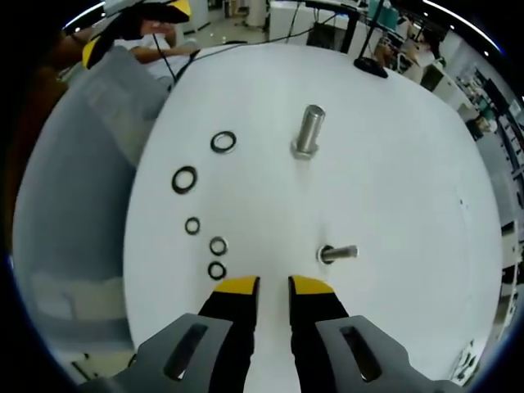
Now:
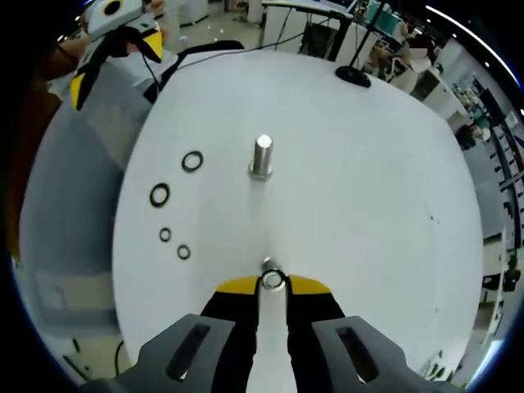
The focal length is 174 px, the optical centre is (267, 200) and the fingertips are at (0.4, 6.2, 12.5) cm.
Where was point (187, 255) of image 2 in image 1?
[222, 249]
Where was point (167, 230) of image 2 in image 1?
[195, 220]
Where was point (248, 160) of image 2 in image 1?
[290, 138]
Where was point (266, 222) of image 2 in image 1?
[313, 206]
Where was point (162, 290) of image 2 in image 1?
[188, 296]
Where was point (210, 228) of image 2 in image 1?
[251, 215]
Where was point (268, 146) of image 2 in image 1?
[320, 114]
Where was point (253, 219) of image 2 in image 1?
[301, 201]
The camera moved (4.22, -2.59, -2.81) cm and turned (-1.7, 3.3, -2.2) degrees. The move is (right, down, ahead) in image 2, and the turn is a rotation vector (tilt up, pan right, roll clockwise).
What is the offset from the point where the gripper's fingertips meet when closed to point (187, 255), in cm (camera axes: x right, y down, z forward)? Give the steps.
In image 1: (222, 249)
Lens distortion: too large to triangulate
Estimated depth ≈ 18.7 cm
Right of the camera ≈ -9.7 cm
Down from the camera ≈ 6.6 cm
From the fingertips = (right, down, depth) - fingertips = (-9.7, 6.6, 18.7) - (0.4, 6.2, 12.5) = (-10.1, 0.4, 6.2) cm
Between the fingers? no
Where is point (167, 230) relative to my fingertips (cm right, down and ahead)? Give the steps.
In image 1: (195, 220)
Lens distortion: too large to triangulate
Estimated depth ≈ 19.3 cm
Right of the camera ≈ -12.8 cm
Down from the camera ≈ 3.8 cm
From the fingertips = (right, down, depth) - fingertips = (-12.8, 3.8, 19.3) - (0.4, 6.2, 12.5) = (-13.2, -2.4, 6.8) cm
Between the fingers? no
